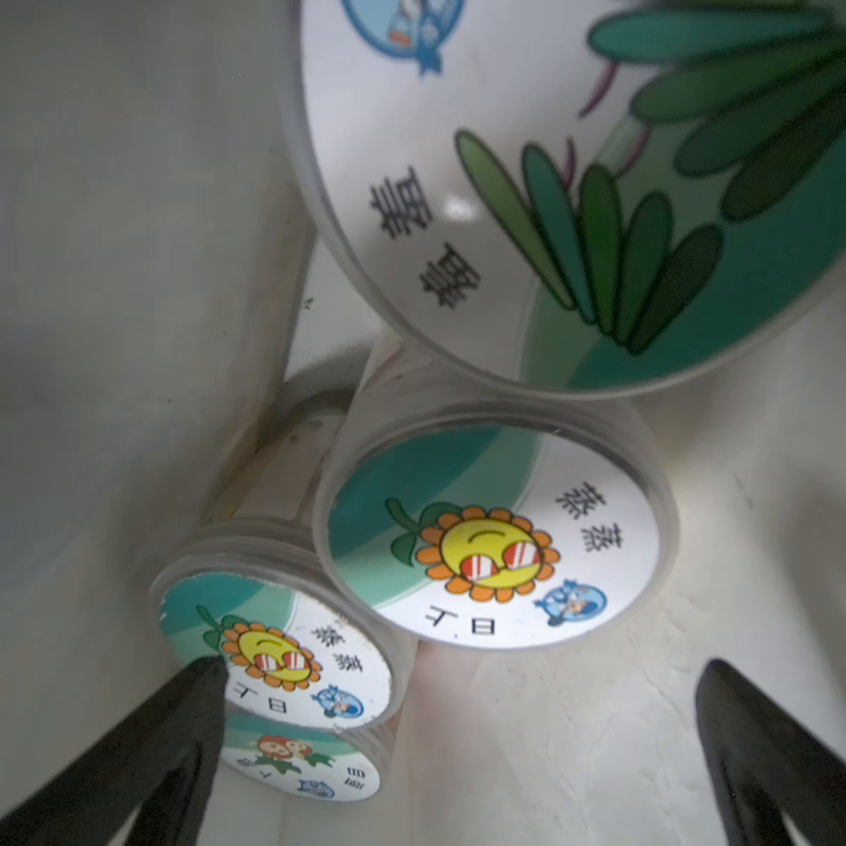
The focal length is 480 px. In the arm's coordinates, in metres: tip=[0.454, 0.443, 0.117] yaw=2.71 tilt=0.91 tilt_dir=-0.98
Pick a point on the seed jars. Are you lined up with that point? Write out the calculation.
Seed jars: at (493, 535)
Spot straight below the gripper: (572, 630)
Offset right in the picture ≈ -0.004 m
Offset up in the picture ≈ 0.026 m
Picture right, in the arm's axes = (cos(yaw), sin(yaw)) = (cos(2.71), sin(2.71)) = (-0.908, 0.418)
Picture up, in the arm's axes = (-sin(yaw), cos(yaw)) = (-0.418, -0.908)
Move = offset right × picture right + offset up × picture up = -0.004 × (-0.908, 0.418) + 0.026 × (-0.418, -0.908) = (-0.007, -0.025) m
New position = tip + move = (0.454, 0.443) + (-0.007, -0.025) = (0.447, 0.418) m
Distance to move = √((-0.007)² + (-0.025)²) = 0.026 m
Lined up (within 0.02 m)? 0.026 ≥ 0.02, so no
